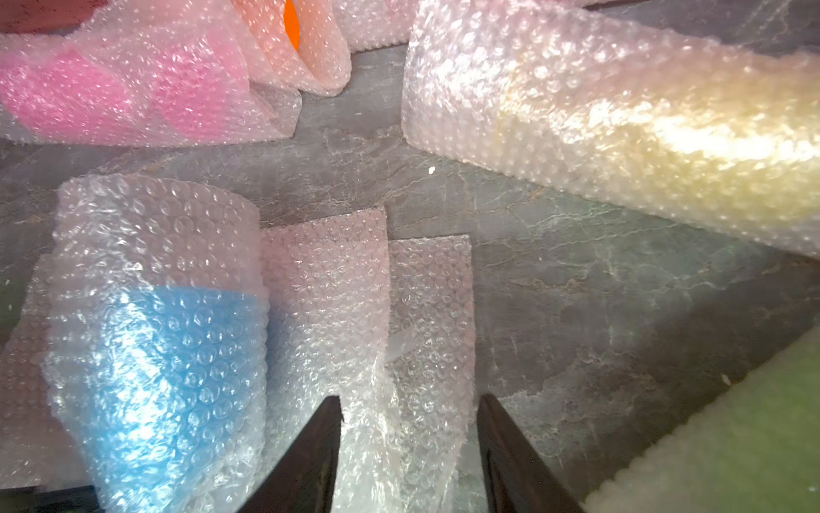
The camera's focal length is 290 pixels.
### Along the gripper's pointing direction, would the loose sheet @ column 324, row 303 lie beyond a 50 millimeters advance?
Yes

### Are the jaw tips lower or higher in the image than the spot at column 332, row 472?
Higher

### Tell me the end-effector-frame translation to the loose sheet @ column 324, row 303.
Left by 63 millimeters, then down by 44 millimeters, then forward by 119 millimeters

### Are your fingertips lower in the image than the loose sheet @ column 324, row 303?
Yes

